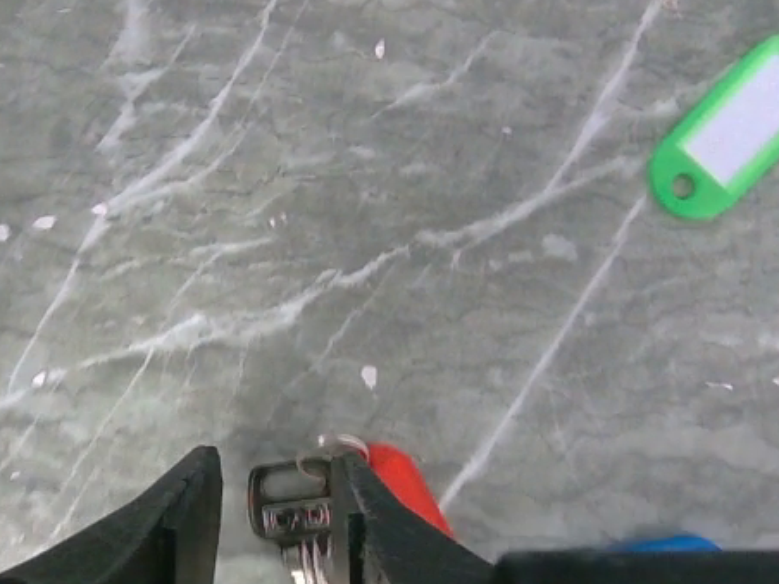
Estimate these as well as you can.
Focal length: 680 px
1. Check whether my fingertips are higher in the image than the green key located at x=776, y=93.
No.
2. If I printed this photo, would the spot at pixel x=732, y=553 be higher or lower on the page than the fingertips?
Lower.
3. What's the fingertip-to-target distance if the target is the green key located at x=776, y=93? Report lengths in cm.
14.1 centimetres.
